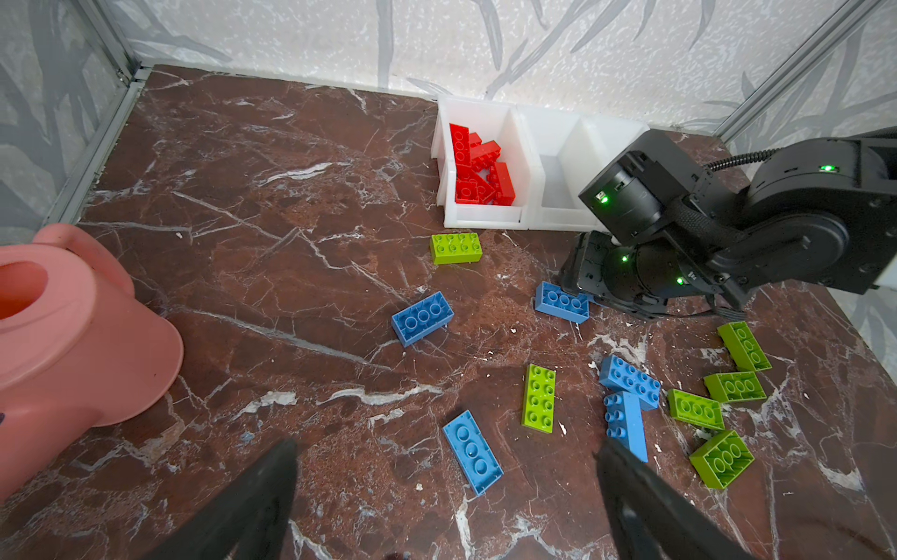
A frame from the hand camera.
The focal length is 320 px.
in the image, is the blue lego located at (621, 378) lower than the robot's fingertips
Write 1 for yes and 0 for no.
0.
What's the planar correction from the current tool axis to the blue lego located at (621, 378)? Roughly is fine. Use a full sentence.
The gripper should go 21 cm to the right and 18 cm down.
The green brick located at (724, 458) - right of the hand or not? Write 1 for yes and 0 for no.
1
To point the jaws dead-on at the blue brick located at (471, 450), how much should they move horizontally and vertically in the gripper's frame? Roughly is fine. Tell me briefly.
Go 3 cm to the right and 20 cm down.
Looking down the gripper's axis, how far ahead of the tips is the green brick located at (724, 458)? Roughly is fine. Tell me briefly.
17 cm or so.
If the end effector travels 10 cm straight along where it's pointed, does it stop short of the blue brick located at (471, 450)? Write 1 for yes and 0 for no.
1
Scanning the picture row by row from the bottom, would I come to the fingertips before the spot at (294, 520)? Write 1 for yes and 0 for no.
0.
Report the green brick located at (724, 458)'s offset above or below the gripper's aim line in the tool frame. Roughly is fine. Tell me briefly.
Move the gripper 24 cm down.
